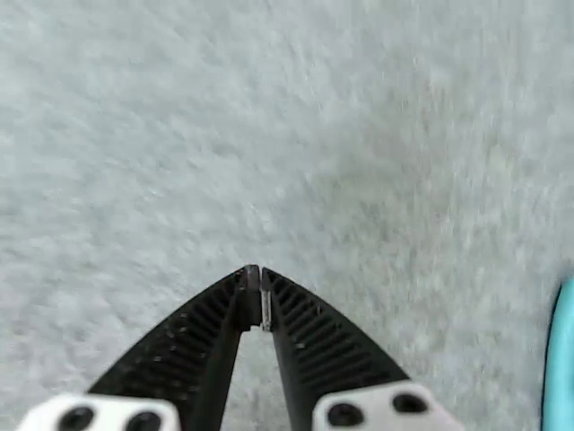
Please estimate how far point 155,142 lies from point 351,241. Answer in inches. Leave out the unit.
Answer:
5.1
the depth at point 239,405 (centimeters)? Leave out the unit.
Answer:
23.1
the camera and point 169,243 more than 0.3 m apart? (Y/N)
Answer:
N.
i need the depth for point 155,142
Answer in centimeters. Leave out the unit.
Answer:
23.5
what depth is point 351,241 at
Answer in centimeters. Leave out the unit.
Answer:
25.0
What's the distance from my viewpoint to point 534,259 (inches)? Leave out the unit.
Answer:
10.7
